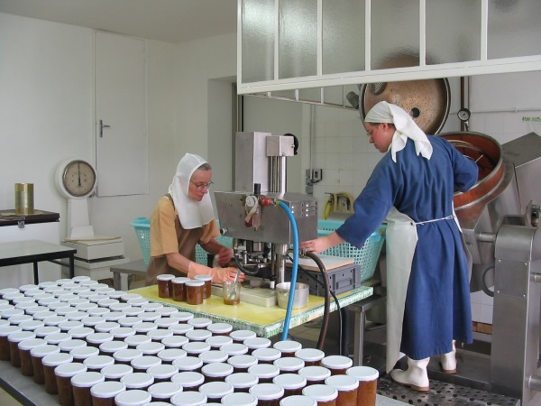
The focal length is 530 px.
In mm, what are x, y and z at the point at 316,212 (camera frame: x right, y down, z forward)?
(182, 37, 2068)

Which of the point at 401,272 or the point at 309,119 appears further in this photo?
the point at 309,119

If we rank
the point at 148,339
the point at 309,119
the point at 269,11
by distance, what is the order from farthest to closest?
the point at 309,119
the point at 269,11
the point at 148,339

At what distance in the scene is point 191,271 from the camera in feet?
7.72

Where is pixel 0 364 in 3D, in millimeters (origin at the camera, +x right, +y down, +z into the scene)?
(-785, 470, 1531)

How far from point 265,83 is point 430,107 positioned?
102 cm

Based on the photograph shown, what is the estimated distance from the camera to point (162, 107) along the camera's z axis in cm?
641

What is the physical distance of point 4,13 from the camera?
5.03 metres

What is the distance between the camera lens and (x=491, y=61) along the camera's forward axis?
2295 mm

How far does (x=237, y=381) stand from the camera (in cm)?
124

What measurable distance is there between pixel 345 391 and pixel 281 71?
2176 mm

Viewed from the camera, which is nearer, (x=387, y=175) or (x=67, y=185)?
(x=387, y=175)

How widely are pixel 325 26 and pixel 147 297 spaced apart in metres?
1.74

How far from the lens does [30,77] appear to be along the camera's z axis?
17.1 feet

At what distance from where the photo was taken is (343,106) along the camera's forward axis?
4.05 meters

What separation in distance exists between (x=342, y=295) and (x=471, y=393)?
34.8 inches

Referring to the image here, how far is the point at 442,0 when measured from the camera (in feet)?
8.11

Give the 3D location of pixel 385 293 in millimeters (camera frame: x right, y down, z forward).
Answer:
(585, 461, 2680)

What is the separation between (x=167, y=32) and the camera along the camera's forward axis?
5840mm

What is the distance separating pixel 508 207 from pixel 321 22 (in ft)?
4.63

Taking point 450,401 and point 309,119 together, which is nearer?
point 450,401

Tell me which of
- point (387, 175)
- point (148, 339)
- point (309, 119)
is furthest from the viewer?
point (309, 119)

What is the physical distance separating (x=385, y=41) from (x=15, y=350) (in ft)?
7.05
